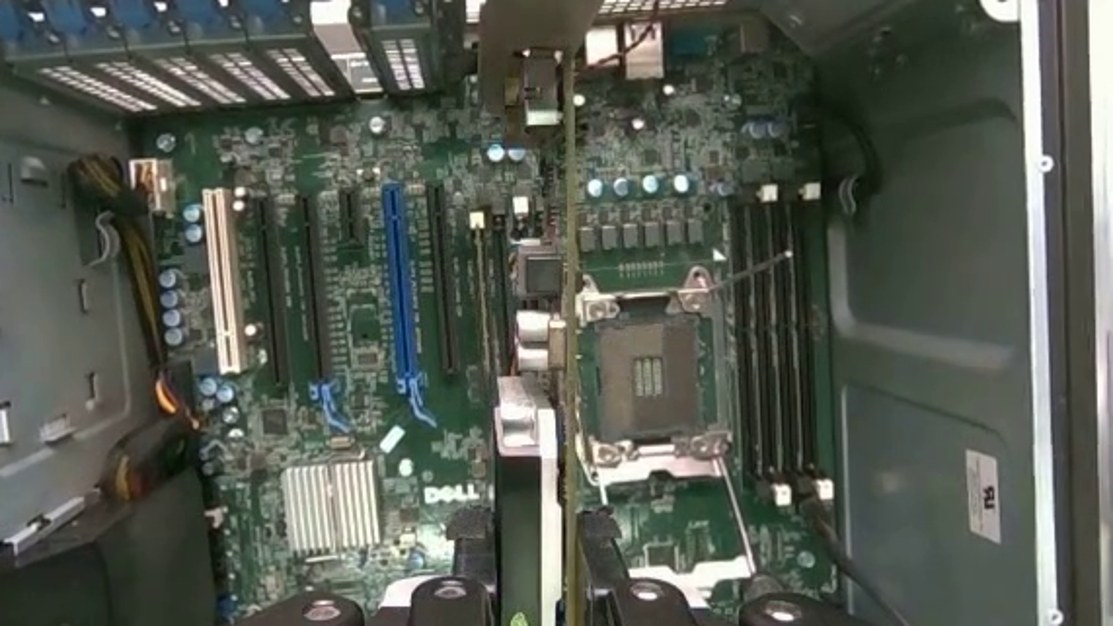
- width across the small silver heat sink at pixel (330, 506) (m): 0.044
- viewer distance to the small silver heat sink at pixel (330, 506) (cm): 36.7
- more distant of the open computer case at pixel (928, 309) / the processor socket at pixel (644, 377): processor socket
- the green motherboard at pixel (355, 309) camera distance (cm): 36.6
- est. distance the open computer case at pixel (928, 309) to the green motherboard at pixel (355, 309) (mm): 245
